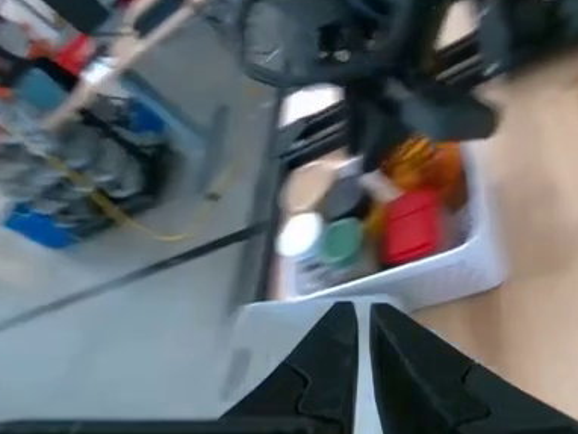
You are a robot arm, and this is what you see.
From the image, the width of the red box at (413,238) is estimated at 0.052 m.
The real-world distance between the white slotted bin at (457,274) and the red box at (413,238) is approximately 0.047 m.
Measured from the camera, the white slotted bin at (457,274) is 0.401 m away.
